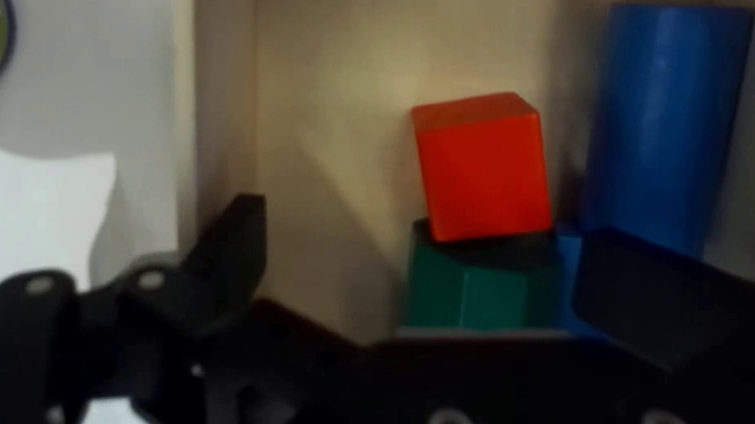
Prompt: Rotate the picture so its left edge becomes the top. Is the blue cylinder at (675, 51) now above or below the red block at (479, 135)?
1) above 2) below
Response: 2)

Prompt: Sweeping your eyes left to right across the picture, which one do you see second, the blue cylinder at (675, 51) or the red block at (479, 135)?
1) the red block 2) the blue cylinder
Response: 2)

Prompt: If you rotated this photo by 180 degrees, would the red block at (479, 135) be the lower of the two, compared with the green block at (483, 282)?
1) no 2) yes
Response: 2)

